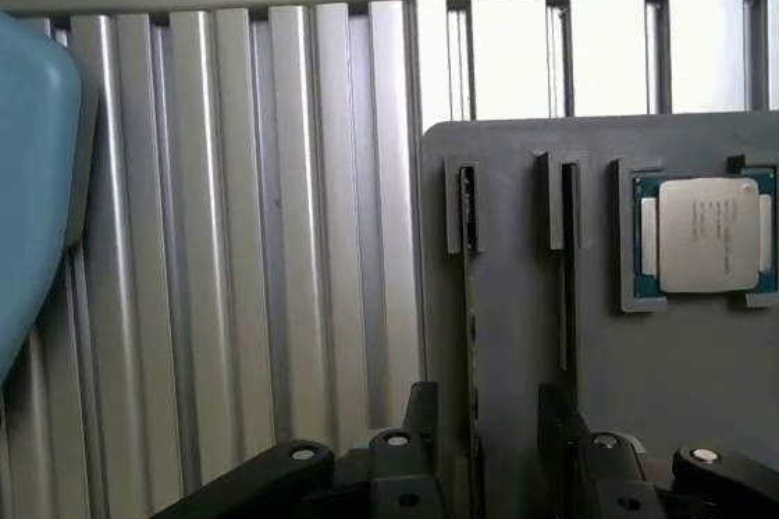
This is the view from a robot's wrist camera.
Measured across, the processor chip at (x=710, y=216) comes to 4 centimetres.
